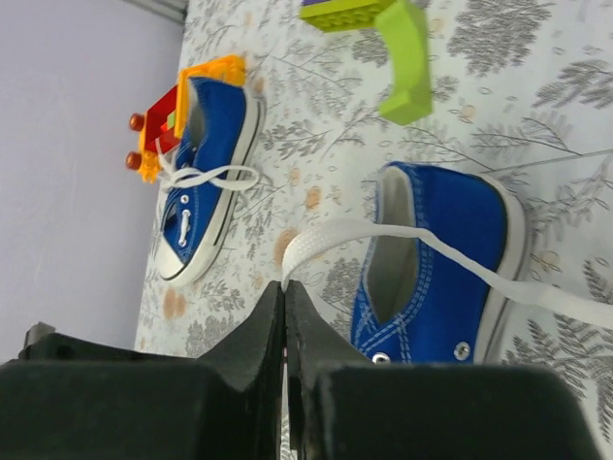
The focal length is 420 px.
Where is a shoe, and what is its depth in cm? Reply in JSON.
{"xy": [206, 169], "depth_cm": 44.7}
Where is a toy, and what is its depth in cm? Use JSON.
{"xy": [225, 68], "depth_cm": 49.2}
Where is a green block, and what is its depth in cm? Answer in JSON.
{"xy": [405, 107], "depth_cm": 26.5}
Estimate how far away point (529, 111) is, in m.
0.22
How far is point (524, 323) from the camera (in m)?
0.21
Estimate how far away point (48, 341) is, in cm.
17.7
